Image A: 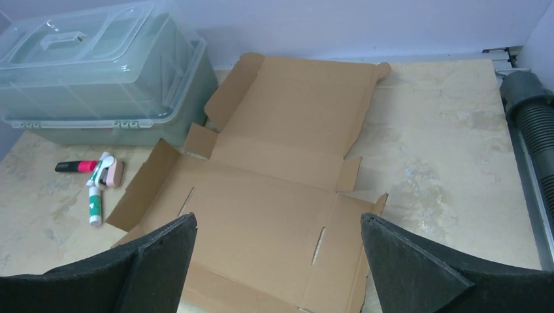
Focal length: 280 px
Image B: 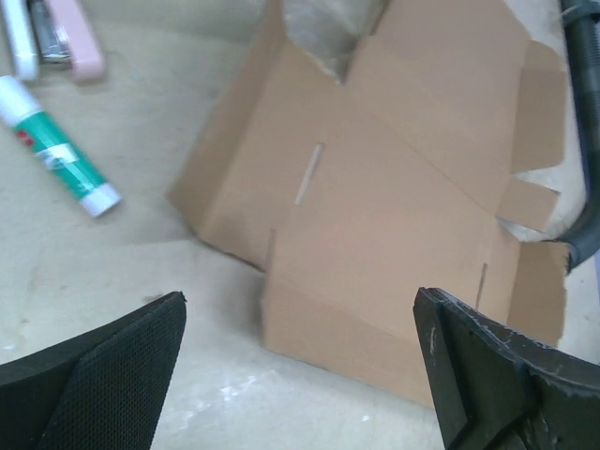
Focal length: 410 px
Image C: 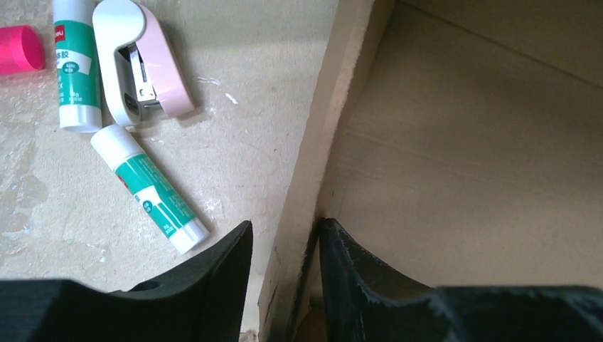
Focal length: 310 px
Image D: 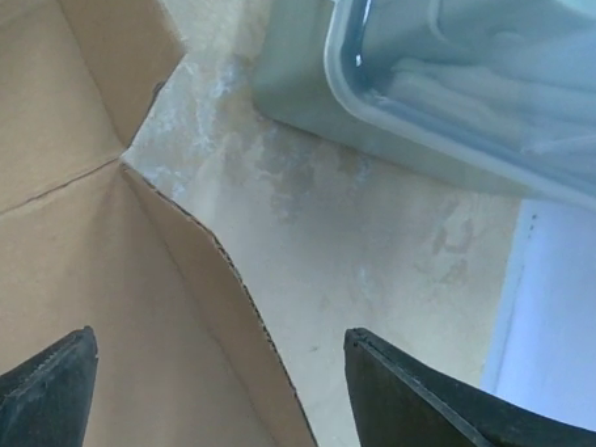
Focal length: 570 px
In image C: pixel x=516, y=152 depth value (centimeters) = 20.3
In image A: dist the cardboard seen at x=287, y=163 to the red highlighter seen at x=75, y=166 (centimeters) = 47.5
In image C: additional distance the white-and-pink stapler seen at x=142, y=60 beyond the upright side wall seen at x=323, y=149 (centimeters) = 5.3
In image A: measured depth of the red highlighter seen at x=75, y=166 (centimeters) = 61.7
